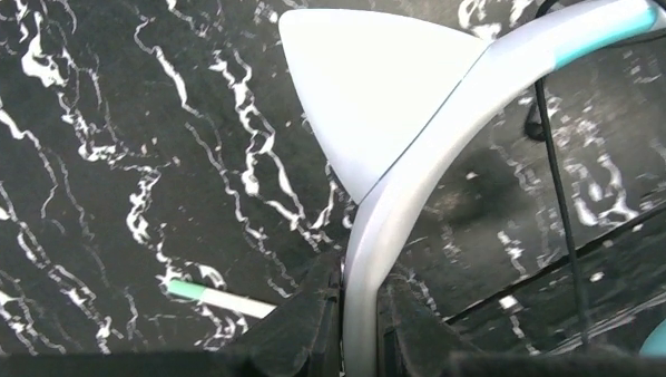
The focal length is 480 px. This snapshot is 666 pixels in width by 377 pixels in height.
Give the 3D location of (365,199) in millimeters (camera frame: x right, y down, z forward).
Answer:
(8, 3, 115)

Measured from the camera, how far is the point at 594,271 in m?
0.38

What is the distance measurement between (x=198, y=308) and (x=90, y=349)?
113 mm

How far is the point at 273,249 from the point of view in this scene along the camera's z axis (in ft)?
1.34

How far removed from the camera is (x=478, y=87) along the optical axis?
10.2cm

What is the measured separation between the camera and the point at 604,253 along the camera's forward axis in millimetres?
377

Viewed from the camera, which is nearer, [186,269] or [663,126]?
[663,126]

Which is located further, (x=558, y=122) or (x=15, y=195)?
(x=15, y=195)

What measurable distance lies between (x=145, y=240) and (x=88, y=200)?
5.8 cm

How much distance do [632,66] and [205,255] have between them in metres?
0.37

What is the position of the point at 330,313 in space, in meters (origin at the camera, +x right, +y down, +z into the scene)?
(0.000, 0.025, 0.096)

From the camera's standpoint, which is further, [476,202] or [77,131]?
[77,131]

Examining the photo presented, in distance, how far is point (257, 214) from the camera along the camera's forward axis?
406mm

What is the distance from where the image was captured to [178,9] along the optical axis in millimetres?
388

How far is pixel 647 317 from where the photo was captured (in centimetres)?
37.8

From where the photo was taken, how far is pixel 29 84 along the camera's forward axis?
16.22 inches

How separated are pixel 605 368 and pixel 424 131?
0.08m

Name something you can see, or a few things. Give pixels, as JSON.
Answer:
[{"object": "thin black cable", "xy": [562, 201]}, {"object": "white cat-ear band", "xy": [427, 134]}]
